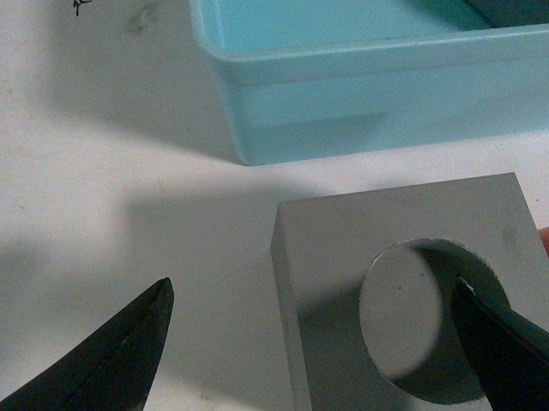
| Own-frame vertical fingertip shift toward the blue box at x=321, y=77 | up |
| gripper lateral delta to the blue box | 0.8 centimetres to the right |
| the blue box forward distance from tips along the gripper's pointing direction | 4.9 centimetres |
